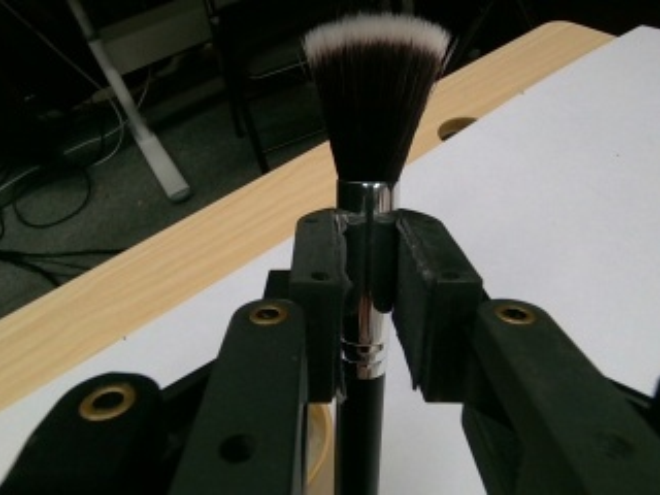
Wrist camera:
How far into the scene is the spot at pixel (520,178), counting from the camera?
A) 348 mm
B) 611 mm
A) 348 mm
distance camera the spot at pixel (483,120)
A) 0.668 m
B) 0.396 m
B) 0.396 m
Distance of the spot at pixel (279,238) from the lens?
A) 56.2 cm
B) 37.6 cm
B) 37.6 cm
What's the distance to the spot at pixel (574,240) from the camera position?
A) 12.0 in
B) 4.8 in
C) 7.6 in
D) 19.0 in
A) 12.0 in
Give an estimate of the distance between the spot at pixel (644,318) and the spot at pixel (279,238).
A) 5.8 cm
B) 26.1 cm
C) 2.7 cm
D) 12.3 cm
B) 26.1 cm
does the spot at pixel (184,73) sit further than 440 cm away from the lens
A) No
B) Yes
A) No
